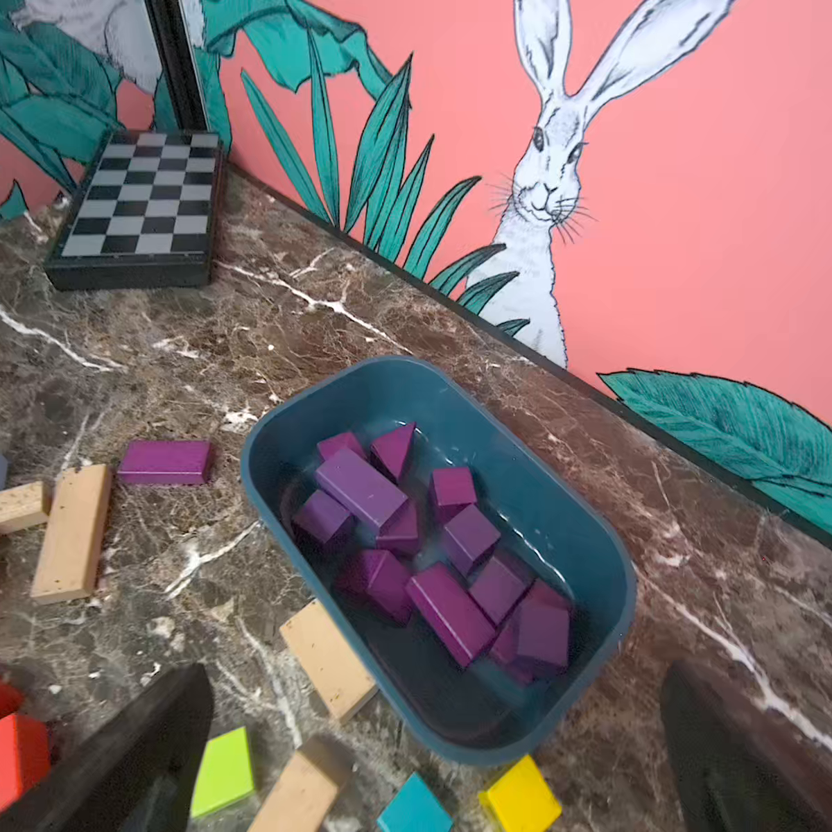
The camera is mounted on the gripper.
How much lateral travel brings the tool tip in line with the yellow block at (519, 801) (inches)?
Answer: right by 1.8
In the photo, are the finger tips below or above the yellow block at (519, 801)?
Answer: above
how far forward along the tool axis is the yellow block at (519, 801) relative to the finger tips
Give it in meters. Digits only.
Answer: 0.073
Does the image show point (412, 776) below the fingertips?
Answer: yes
